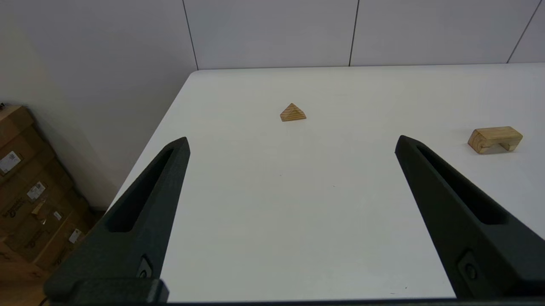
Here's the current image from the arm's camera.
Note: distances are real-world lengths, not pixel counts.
The estimated distance from the point at (365, 210) to the point at (526, 193) is 9.0 inches.
The scene depth at the point at (332, 100) is 23.0 inches.
Of the point at (64, 19) and the point at (17, 194), the one in front from the camera's view is the point at (64, 19).
The point at (393, 214) is at a depth of 13.9 inches.
Measured from the camera, the point at (526, 193) is 14.7 inches away.
Relative to the camera, the point at (351, 246) sits at a depth of 12.6 inches.
The camera's distance to the point at (365, 210) comes out to 14.1 inches.
The Euclidean distance from the point at (351, 246) to the point at (332, 100) measures 13.8 inches.
